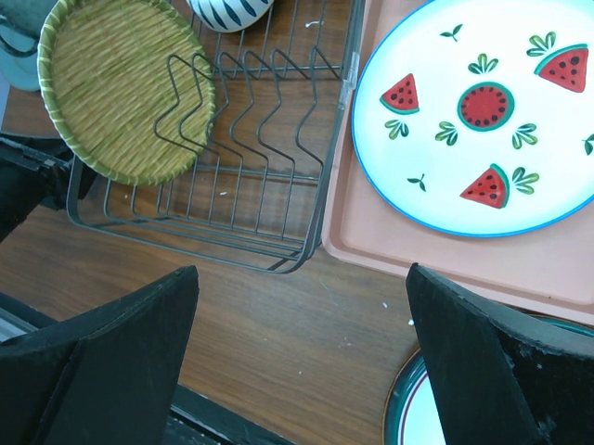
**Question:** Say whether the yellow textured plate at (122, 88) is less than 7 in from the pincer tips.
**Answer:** no

